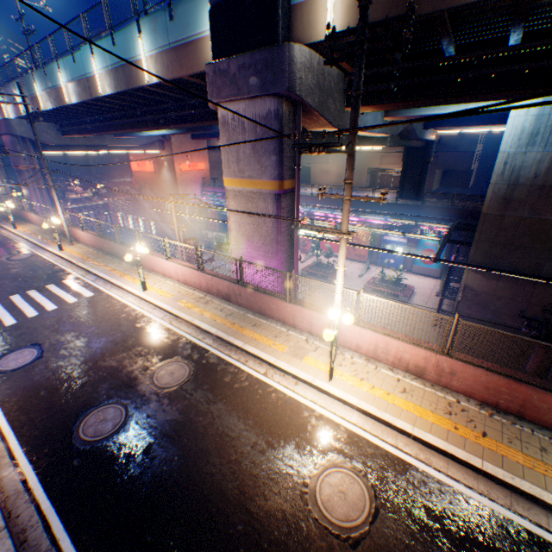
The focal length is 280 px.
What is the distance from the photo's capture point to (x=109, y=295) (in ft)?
44.6

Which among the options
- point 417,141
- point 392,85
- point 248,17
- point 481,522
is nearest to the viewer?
point 481,522

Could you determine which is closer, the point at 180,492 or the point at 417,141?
the point at 180,492

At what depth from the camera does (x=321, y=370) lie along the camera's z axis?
8.48 metres

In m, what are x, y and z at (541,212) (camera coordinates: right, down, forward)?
(12.97, -3.10, 13.50)

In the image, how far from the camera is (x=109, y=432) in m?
6.91

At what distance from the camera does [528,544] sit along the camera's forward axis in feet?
15.9

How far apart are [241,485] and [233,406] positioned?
201 cm

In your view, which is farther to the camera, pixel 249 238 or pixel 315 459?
pixel 249 238

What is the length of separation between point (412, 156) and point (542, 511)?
3632cm

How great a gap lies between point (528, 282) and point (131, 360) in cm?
1926

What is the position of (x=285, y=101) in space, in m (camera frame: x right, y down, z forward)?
(0.32, -6.10, 9.63)

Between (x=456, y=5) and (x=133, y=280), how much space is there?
52.1ft

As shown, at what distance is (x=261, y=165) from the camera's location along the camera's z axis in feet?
35.3

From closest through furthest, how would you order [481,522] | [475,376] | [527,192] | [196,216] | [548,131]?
1. [481,522]
2. [475,376]
3. [548,131]
4. [527,192]
5. [196,216]

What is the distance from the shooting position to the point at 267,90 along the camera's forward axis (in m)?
9.50

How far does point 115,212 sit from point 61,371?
35439 millimetres

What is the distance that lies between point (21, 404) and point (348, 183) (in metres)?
10.6

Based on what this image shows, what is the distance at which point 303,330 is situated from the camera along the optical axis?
33.7 ft

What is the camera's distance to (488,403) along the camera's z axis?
23.6 ft

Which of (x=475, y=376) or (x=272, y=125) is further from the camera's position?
(x=272, y=125)

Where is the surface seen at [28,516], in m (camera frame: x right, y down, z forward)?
(-4.76, 4.63, 5.32)

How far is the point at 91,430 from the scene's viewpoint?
22.8 ft
